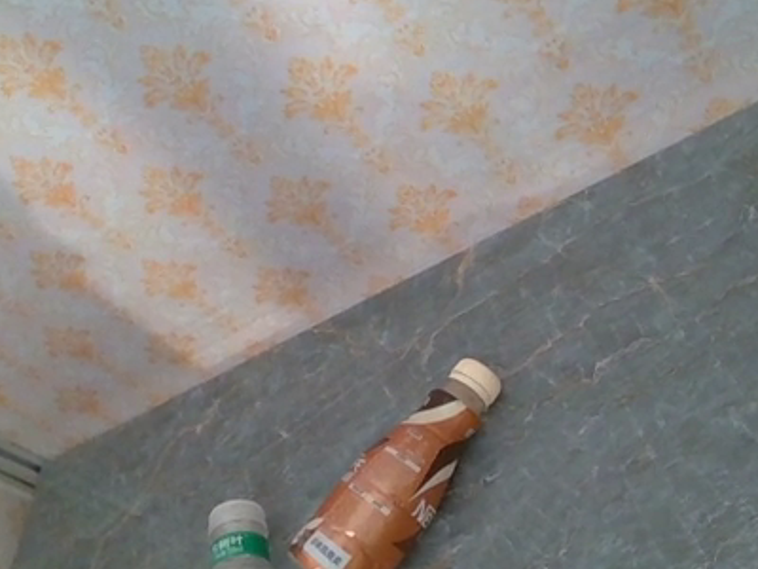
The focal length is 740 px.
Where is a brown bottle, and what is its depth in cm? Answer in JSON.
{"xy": [381, 507], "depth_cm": 42.4}
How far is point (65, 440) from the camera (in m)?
0.81
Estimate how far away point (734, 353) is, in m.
0.40
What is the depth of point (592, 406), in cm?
43.3
